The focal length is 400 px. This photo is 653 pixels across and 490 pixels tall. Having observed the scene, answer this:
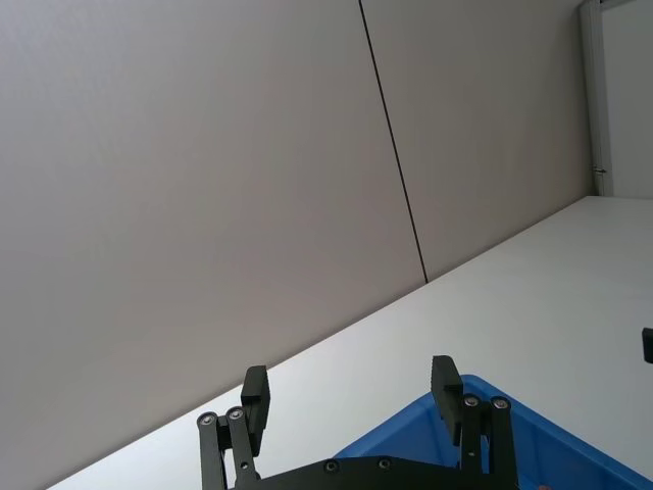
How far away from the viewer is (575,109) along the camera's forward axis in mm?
736

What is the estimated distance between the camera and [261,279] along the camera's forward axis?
1.692ft

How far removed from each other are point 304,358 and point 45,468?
1.004ft

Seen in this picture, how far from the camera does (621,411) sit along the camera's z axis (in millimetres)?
343

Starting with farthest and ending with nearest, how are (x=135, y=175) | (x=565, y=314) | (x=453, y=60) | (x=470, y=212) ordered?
(x=470, y=212)
(x=453, y=60)
(x=565, y=314)
(x=135, y=175)

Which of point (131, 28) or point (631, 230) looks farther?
point (631, 230)

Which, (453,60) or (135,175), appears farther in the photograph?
(453,60)

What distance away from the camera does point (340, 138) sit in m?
0.54

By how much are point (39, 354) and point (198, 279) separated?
174 mm

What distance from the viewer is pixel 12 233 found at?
1.269 ft

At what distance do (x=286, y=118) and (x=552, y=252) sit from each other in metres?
0.47

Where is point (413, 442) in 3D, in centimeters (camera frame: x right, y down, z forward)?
(6.5, 15.3, 30.1)

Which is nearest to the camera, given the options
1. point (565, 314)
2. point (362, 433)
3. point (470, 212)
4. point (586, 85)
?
point (362, 433)

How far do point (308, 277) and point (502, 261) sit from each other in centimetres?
32.7

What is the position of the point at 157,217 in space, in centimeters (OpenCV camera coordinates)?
(-19.0, -2.4, 44.7)

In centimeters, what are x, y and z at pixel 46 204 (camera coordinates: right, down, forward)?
(-28.2, -3.4, 39.9)

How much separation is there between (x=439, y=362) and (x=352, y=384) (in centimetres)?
32.4

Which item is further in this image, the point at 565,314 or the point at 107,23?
the point at 565,314

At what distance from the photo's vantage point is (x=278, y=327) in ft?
1.76

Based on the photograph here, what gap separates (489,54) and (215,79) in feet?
1.42

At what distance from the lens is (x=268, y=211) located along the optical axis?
50.9 cm

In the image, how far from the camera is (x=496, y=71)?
642mm

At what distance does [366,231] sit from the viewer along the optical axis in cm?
58.2
